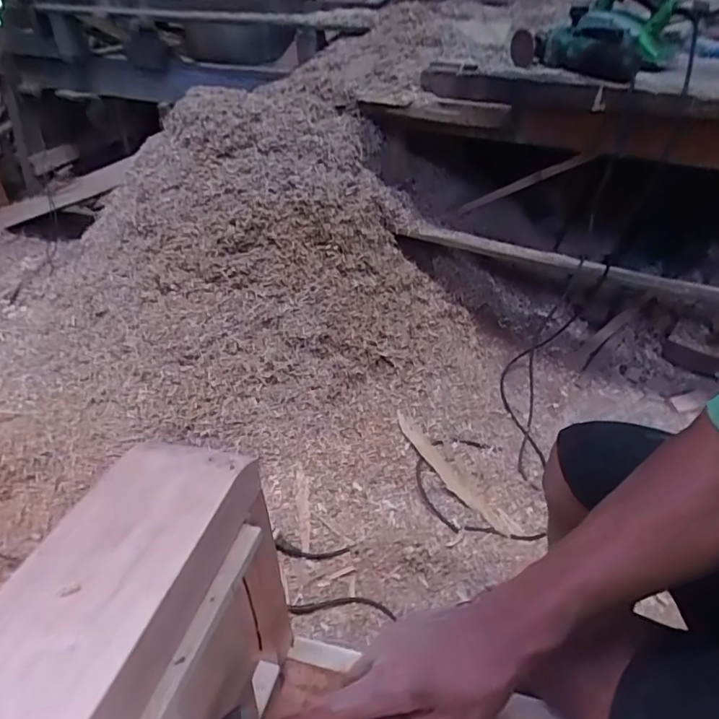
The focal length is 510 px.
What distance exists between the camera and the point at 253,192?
1125 millimetres

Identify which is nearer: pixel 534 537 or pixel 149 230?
pixel 534 537

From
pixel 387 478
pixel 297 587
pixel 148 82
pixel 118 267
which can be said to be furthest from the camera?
pixel 148 82

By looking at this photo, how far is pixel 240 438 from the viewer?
3.714 ft

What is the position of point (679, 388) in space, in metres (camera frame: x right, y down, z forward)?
(0.827, 0.074, 1.313)

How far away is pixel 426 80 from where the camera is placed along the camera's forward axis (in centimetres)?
103.8

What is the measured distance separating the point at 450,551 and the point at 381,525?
0.479 ft

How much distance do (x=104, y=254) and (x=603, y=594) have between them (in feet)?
4.44

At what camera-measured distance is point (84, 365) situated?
1.30 metres

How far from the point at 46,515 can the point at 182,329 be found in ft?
1.52

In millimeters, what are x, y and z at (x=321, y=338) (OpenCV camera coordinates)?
(-88, -49, 1177)

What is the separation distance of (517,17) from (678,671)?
4.932 feet

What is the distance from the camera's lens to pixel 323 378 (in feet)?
3.86

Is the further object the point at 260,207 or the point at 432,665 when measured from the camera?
the point at 260,207

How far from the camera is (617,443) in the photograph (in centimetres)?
59.4

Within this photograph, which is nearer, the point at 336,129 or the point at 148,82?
the point at 336,129

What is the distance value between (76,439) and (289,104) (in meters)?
0.88

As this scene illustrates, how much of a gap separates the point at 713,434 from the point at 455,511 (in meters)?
0.76

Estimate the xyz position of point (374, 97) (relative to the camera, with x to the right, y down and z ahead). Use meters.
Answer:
(0.033, -0.583, 1.128)

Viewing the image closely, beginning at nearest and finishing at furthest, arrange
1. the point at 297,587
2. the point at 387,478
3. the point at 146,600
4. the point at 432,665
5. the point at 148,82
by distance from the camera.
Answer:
the point at 146,600
the point at 432,665
the point at 297,587
the point at 387,478
the point at 148,82

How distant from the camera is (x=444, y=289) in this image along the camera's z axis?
4.644 feet

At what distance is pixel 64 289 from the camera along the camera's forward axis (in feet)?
4.86

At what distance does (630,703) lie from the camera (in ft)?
1.38
